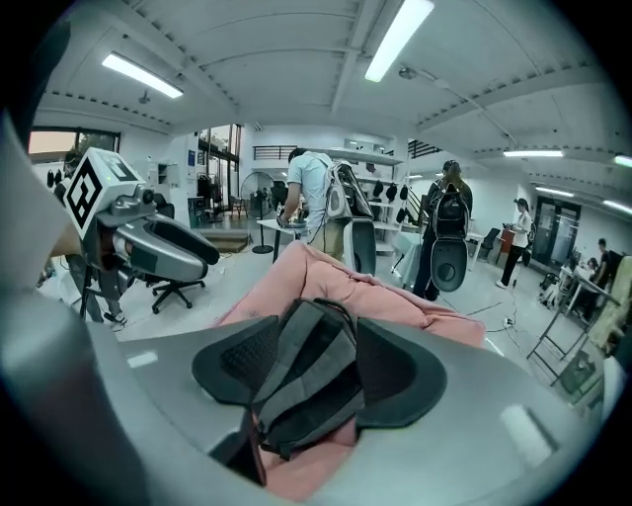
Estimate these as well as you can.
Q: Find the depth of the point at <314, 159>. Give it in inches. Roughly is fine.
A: about 37 inches
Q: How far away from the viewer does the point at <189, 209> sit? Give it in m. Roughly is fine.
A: about 3.31 meters
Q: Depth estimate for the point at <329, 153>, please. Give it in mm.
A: about 2325 millimeters
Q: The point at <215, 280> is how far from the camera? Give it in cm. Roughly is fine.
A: about 171 centimeters
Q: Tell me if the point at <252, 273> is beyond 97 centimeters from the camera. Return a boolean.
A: true
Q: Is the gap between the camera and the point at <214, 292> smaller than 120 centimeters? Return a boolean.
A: false
